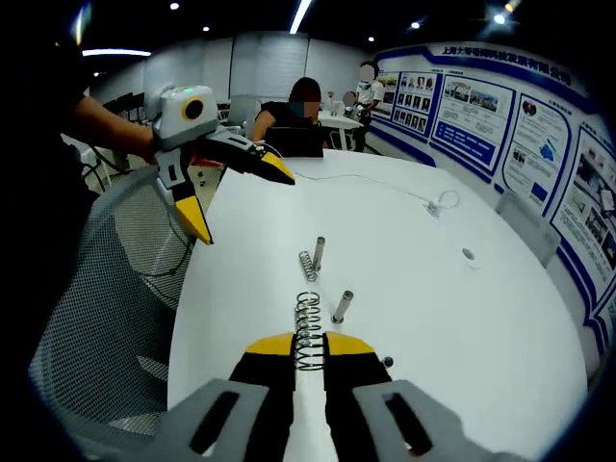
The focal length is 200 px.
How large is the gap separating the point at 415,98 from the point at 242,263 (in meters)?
3.54

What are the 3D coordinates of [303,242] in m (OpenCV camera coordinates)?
(-0.014, 0.006, 0.360)

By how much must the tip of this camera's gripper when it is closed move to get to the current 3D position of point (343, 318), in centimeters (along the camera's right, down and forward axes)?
(3.7, 4.2, 12.4)

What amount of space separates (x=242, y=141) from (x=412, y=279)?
33.6 centimetres

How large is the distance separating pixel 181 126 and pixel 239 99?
3792 millimetres

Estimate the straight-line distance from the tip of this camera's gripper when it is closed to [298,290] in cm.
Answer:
15.6

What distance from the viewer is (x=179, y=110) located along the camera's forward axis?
0.468 feet

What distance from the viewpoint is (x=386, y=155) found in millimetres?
3535

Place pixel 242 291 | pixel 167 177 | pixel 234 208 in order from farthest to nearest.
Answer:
1. pixel 234 208
2. pixel 242 291
3. pixel 167 177

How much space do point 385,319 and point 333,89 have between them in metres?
4.90

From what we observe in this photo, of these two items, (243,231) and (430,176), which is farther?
(430,176)

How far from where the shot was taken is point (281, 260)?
31.9 centimetres

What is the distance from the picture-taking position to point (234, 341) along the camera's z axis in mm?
208

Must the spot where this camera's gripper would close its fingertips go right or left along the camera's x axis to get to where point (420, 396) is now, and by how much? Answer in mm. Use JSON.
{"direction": "right", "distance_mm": 33}

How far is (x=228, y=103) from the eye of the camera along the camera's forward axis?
3370 millimetres

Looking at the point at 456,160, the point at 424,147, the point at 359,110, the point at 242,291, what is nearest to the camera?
the point at 242,291

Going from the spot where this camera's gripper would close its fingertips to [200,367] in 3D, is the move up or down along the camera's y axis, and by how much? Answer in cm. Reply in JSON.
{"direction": "down", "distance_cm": 8.5}

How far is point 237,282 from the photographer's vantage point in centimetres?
27.4

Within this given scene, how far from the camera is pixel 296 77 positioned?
3414 mm

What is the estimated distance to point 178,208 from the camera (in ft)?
0.49

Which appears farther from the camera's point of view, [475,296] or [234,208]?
[234,208]

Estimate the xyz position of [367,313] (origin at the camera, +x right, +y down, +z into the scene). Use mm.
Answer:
(77, 103, 261)

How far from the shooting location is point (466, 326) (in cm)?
24.2

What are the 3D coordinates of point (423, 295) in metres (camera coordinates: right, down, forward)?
(0.185, 0.094, 0.292)

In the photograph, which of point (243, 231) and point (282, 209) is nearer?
point (243, 231)

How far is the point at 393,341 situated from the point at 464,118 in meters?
2.72

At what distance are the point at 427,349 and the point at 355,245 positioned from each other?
22.2 centimetres
